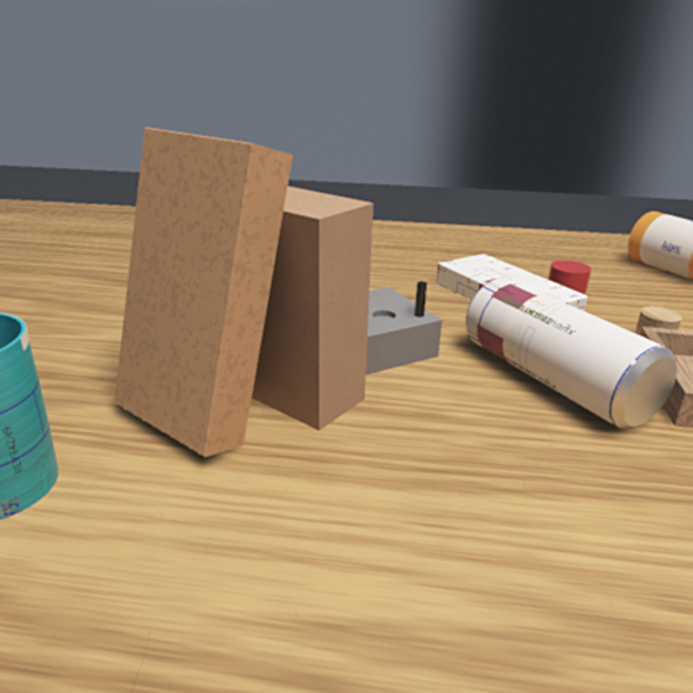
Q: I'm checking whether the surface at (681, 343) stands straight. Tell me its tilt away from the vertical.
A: About 0°.
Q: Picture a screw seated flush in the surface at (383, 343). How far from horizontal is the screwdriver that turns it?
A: About 0°.
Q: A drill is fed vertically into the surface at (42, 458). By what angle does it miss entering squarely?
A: About 88°.
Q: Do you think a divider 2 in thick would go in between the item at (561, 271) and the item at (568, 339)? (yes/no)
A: Yes.
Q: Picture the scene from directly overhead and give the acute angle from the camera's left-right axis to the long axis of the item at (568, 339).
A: About 60°.
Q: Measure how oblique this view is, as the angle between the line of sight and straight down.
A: About 63°.
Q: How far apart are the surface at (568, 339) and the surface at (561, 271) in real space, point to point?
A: About 8 in.
